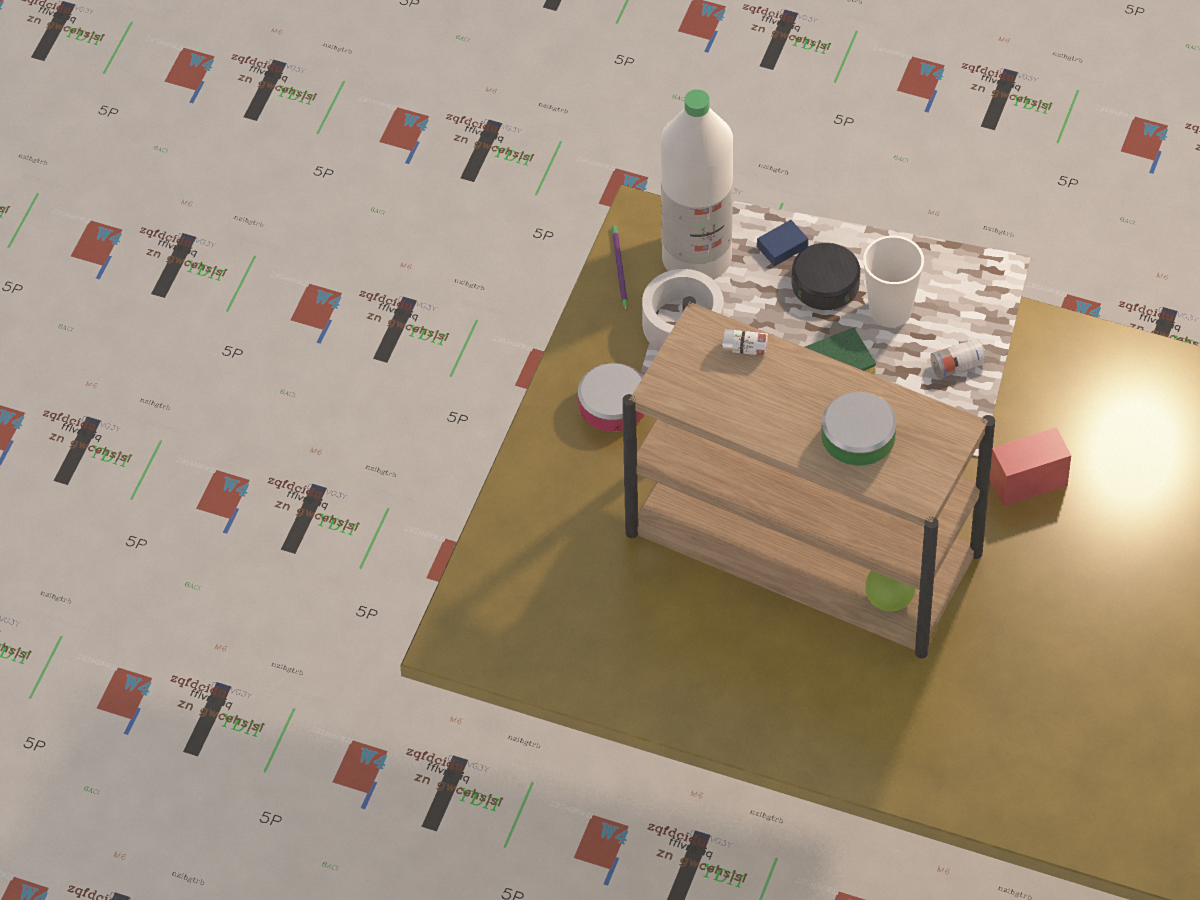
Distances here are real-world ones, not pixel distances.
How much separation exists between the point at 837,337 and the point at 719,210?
0.214m

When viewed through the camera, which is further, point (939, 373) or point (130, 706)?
point (130, 706)

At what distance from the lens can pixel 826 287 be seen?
560.3cm

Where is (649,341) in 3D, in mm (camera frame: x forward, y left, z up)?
(5600, -61, 134)

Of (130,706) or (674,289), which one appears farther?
(130,706)

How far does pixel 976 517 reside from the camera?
534.6 cm

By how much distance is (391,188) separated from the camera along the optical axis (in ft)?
22.680

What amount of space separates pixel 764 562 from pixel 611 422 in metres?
0.269

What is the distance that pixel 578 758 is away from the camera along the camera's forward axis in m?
6.337

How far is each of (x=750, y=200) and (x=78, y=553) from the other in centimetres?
116.7

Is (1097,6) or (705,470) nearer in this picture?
(705,470)

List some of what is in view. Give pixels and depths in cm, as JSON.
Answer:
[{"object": "can", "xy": [607, 395], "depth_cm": 551.6}, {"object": "cup", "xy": [892, 279], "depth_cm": 561.4}]

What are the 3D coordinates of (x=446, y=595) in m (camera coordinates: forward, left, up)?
(5.401, 0.183, -0.174)

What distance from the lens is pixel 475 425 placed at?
21.854 feet

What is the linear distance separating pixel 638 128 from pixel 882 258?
1.442m

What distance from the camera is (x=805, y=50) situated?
7052 mm

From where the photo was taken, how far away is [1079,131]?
273.71 inches

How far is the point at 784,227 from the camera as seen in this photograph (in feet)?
18.623
